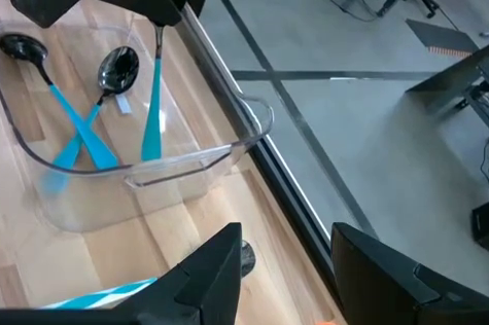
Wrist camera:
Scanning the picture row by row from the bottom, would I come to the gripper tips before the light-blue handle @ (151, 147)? Yes
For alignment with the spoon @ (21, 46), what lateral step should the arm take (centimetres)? Left by 22.8 cm
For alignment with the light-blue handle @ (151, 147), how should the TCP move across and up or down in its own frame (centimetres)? Left by 11.2 cm, then down by 2.2 cm
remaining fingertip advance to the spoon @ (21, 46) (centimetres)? 22.4 cm
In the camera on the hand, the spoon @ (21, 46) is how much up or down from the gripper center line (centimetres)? Up by 6.5 cm
